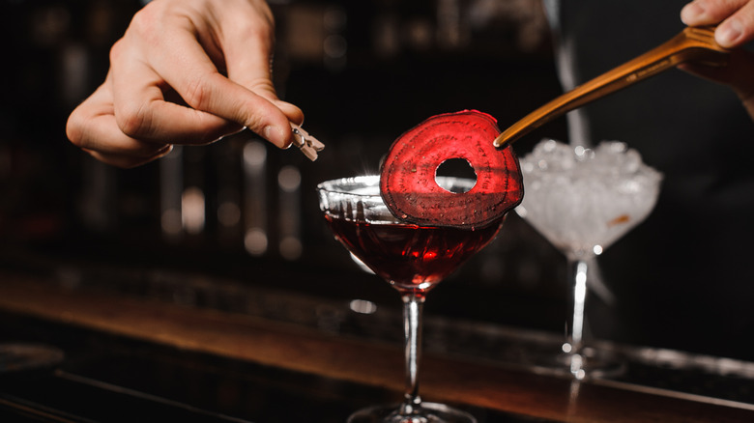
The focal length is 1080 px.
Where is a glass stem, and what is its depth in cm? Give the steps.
Pixel: (412, 351)
Edge pixels: (410, 414), (413, 293)
Span in the image = √((413 − 410)² + (414 − 293)²) = 121 px
Real span ≈ 6.7 cm
Depth = focal length × real span / span in the image = 1080 × 6.7 / 121 = 59.8 cm
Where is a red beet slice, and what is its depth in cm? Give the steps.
Pixel: (438, 149)
Edge pixels: (380, 177), (519, 168)
Span in the image = √((519 − 380)² + (177 − 168)²) = 139 px
Real span ≈ 7.1 cm
Depth = focal length × real span / span in the image = 1080 × 7.1 / 139 = 55.2 cm
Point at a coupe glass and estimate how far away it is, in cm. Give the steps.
Pixel: (586, 221)
Edge pixels: (578, 378), (588, 150)
Span in the image = √((588 − 578)² + (378 − 150)²) = 228 px
Real span ≈ 15.5 cm
Depth = focal length × real span / span in the image = 1080 × 15.5 / 228 = 73.4 cm
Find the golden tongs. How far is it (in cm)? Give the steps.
Pixel: (625, 76)
Edge pixels: (494, 142), (712, 38)
Span in the image = √((712 − 494)² + (142 − 38)²) = 242 px
Real span ≈ 11.7 cm
Depth = focal length × real span / span in the image = 1080 × 11.7 / 242 = 52.2 cm
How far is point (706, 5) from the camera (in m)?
0.558
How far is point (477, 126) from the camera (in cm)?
54.7
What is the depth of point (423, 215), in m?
0.550
